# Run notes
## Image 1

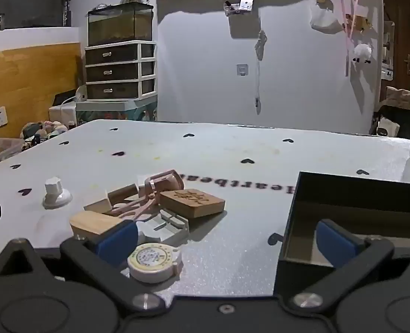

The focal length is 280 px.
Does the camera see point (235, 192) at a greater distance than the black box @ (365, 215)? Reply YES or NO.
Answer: YES.
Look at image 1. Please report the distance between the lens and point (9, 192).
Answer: 43.2 cm.
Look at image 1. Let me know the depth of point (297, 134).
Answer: 69.4 cm.
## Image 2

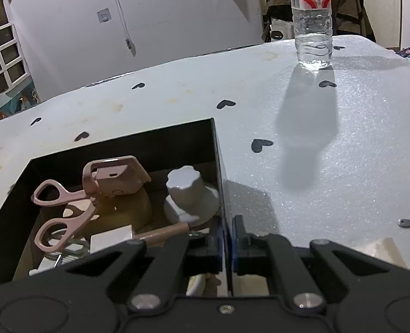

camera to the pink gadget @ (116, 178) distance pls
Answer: 21.0 cm.
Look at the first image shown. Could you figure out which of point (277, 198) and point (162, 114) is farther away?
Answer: Point (162, 114).
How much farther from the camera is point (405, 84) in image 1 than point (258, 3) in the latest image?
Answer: 154.6 cm.
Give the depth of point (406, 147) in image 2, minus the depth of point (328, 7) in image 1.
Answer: -77.0 cm.
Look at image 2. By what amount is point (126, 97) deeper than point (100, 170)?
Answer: 27.7 cm.
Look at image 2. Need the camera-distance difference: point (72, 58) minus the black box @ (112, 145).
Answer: 85.0 cm.
